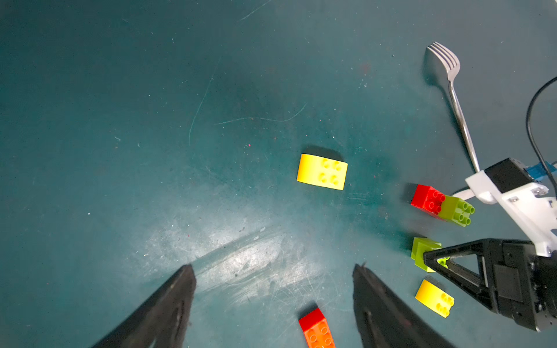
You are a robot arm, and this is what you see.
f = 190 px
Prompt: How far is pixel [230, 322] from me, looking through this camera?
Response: 23.0 cm

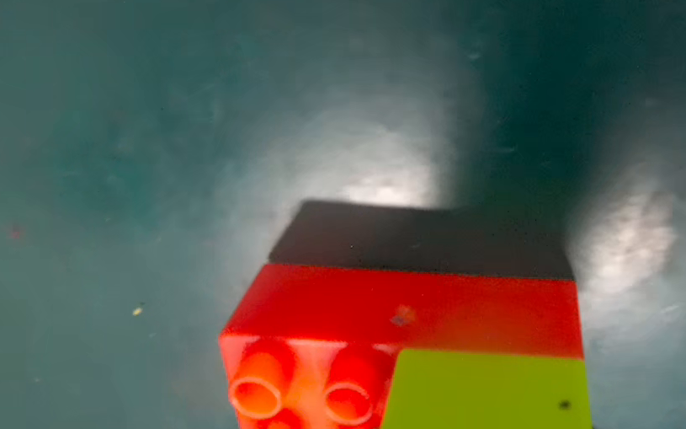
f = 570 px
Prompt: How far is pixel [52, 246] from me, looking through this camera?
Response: 13.4 cm

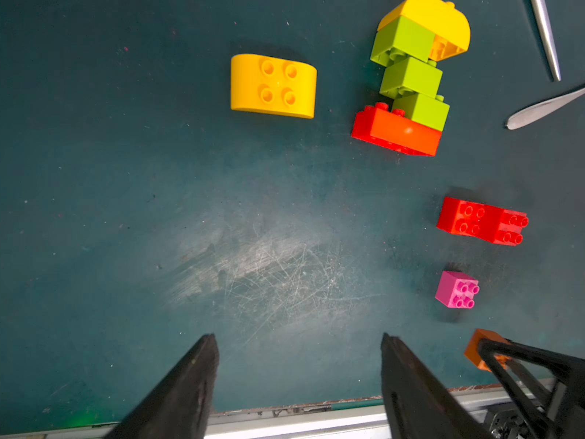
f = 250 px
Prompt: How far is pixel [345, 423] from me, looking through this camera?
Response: 28.8 cm

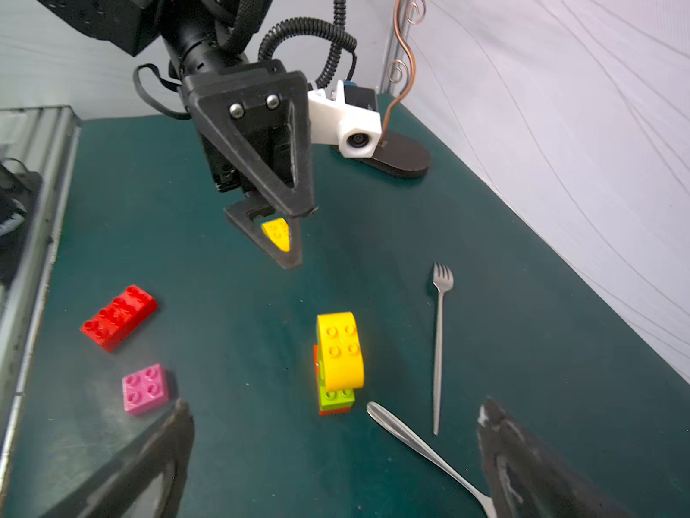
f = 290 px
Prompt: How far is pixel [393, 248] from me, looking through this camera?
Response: 46.5 cm

